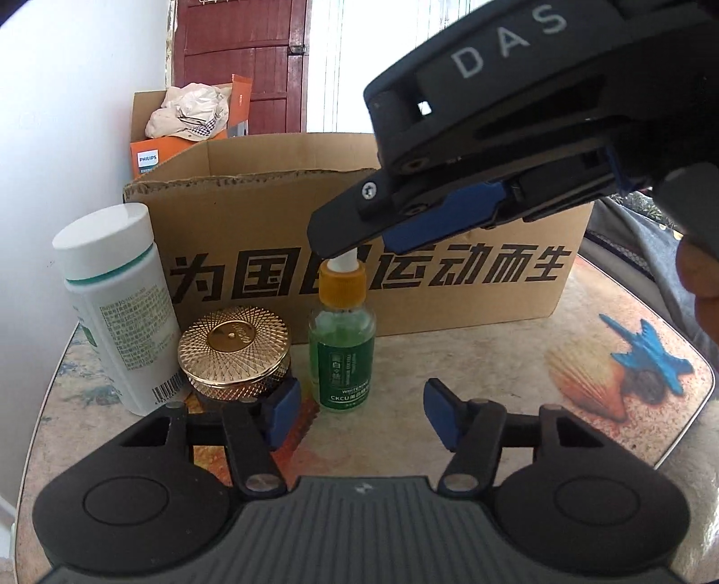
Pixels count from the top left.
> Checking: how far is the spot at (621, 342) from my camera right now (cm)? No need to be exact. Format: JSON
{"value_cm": 24}
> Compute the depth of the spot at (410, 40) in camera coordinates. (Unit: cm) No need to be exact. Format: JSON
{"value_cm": 162}
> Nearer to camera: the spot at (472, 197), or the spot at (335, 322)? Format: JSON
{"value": "spot at (472, 197)"}
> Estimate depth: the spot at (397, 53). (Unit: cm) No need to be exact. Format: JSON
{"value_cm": 166}
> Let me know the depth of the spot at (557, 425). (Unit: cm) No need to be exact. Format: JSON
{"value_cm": 8}
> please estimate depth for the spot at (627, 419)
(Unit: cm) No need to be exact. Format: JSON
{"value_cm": 17}
